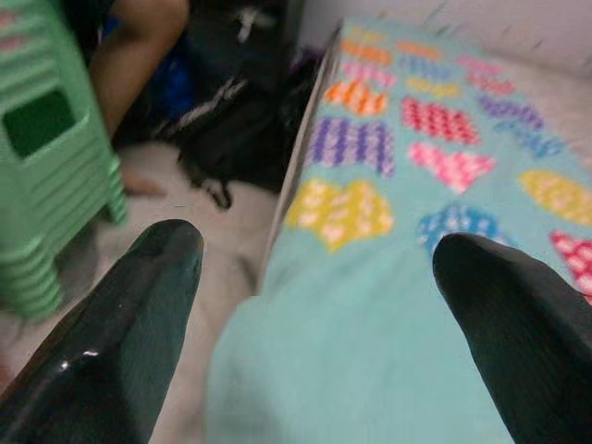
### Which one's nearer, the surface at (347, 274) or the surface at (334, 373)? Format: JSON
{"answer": "surface at (334, 373)"}

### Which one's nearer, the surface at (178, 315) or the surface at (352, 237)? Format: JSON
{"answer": "surface at (178, 315)"}

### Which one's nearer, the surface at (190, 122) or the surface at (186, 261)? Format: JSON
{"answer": "surface at (186, 261)"}

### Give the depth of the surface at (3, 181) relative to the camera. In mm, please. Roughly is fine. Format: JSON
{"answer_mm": 546}

